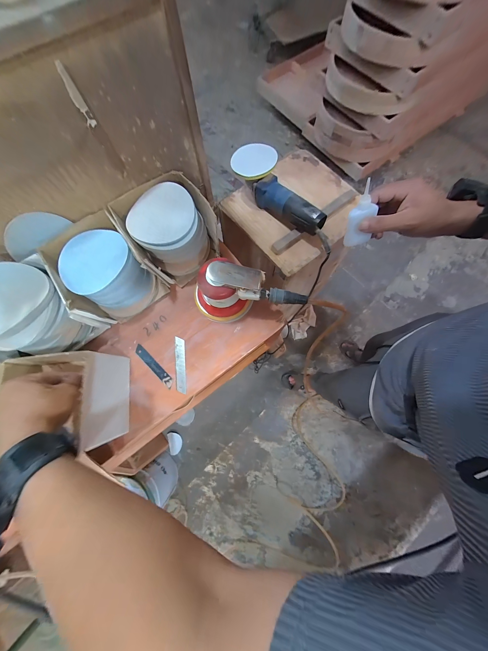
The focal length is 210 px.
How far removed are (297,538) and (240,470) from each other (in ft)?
1.34

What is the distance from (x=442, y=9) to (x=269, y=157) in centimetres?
134.9

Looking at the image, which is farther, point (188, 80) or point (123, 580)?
point (188, 80)

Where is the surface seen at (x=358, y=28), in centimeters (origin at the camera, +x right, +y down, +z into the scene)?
(59.9, -154.8, 110.2)

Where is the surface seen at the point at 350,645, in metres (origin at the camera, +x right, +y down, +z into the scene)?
(0.049, 0.147, 0.097)

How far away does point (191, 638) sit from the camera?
11.5 centimetres

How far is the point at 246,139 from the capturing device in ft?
5.76

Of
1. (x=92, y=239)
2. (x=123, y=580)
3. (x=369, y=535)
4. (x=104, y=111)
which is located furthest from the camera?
(x=369, y=535)

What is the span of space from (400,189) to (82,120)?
1.501 ft

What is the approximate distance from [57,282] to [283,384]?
1132 mm

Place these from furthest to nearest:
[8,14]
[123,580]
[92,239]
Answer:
[92,239] → [8,14] → [123,580]

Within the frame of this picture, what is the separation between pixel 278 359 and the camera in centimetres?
130.8

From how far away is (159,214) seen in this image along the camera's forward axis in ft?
1.19

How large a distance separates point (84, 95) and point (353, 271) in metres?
1.49

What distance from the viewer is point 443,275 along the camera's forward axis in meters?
1.45

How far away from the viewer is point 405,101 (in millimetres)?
1238

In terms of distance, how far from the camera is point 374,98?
1.24 meters

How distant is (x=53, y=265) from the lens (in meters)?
0.35

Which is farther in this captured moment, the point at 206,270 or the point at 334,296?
the point at 334,296

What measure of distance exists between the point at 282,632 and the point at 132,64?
55.7 centimetres

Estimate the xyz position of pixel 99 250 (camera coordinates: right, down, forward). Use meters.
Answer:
(-0.246, -0.128, 0.362)

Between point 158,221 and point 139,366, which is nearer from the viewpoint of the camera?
point 158,221

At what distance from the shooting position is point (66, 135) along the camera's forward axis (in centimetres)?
29.1
